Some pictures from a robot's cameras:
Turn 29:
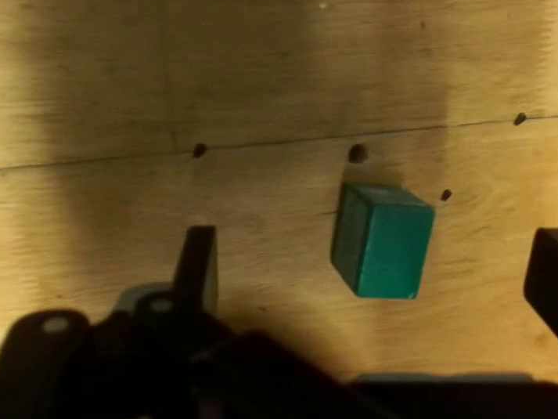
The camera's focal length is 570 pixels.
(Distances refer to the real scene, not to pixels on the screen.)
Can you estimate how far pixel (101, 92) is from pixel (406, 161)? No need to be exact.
Approximately 13 cm
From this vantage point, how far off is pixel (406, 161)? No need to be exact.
Approximately 26 cm
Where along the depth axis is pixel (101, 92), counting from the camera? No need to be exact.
Approximately 23 cm
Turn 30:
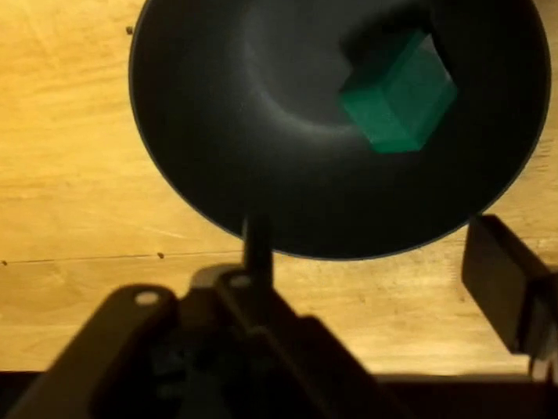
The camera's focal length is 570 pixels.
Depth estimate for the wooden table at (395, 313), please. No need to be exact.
Approximately 40 cm
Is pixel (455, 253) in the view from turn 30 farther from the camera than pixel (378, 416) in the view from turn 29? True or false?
True
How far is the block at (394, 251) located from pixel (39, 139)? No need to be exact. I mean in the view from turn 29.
Approximately 15 cm
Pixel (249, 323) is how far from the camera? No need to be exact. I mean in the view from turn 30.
Approximately 10 cm
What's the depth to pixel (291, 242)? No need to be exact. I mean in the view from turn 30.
Approximately 29 cm
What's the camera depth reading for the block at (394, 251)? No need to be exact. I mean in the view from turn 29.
Approximately 23 cm
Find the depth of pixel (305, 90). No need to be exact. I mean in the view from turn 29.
Approximately 24 cm
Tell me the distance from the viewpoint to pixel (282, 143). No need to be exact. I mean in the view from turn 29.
Approximately 24 cm
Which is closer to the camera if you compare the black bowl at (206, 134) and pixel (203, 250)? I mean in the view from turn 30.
The black bowl at (206, 134)
